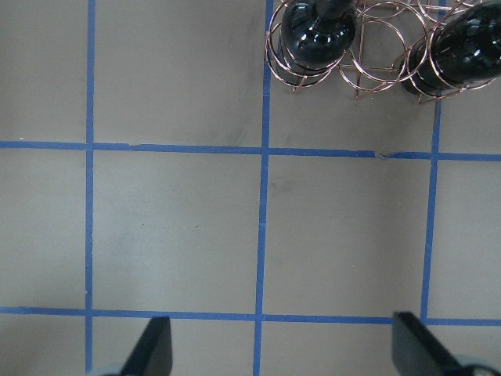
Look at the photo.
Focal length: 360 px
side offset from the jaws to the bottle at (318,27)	Right: 1.8 inches.
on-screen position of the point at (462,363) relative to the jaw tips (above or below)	Below.
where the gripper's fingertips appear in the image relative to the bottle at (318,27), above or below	Below.
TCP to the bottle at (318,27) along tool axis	6.7 inches.
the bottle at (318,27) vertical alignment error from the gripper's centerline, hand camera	Up: 7.2 inches.
